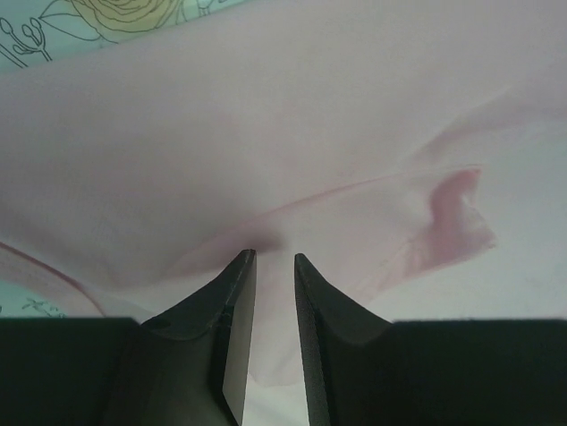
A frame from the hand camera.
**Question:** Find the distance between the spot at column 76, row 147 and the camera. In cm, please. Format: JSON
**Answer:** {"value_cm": 12.2}

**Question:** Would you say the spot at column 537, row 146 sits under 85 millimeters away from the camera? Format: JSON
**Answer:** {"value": false}

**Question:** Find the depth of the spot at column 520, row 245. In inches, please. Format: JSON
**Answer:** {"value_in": 9.7}

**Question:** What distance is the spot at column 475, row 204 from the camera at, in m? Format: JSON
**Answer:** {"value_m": 0.209}

